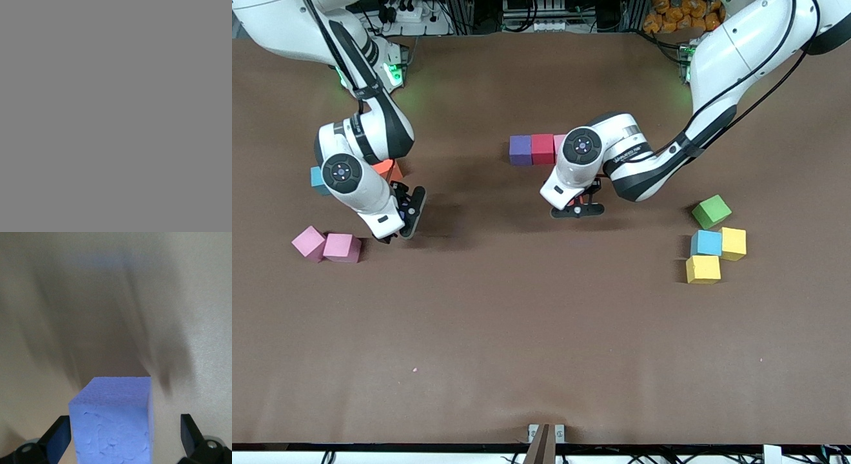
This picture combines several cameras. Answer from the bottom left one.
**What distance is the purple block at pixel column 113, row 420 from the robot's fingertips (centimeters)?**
3.4

